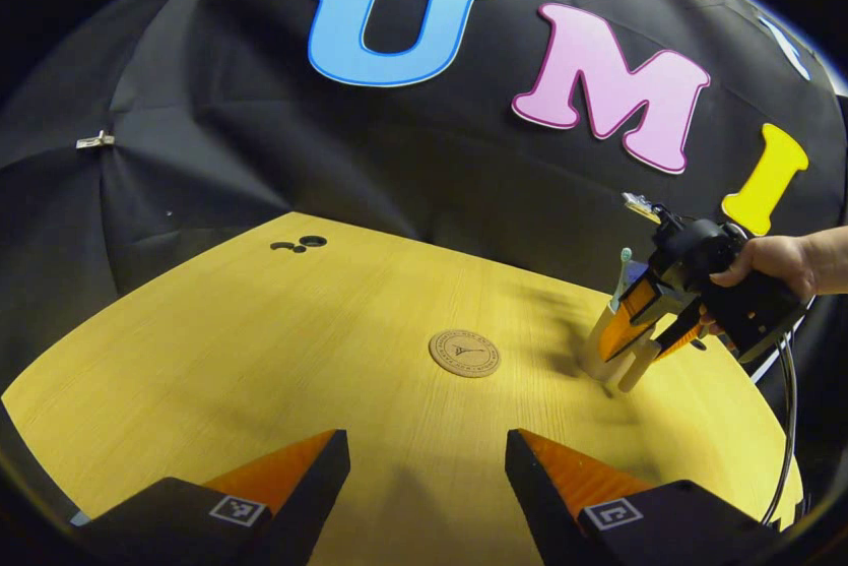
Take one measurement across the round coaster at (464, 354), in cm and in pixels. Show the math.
Actual size ≈ 8.9 cm
Opposite edges: (428, 341), (498, 364)
Apparent size = sqrt((498 - 428)^2 + (364 - 341)^2) = 74 px
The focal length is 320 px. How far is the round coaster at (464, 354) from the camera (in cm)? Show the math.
Depth = focal length * actual size / apparent size = 320 * 8.9 / 74 = 38.5 cm
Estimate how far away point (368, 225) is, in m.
0.670
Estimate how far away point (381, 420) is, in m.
0.266
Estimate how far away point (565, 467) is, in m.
0.105
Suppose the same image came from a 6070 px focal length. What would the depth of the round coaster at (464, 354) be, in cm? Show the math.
Depth = focal length * actual size / apparent size = 6070 * 8.9 / 74 = 730.0 cm
